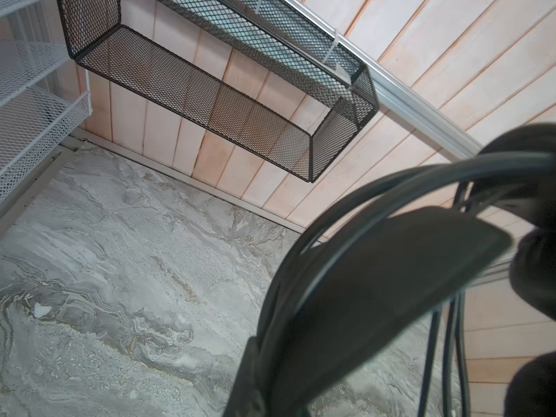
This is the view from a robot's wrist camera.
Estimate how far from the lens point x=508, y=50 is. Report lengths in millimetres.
Around 356 mm.
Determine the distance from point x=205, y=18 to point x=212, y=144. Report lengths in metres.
0.291 m or so.
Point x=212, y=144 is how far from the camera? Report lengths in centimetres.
Around 51.1 cm.
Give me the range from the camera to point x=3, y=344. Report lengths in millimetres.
Somewhere near 288 mm.
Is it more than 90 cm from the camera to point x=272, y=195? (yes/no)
no
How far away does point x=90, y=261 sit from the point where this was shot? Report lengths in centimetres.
38.0 cm.
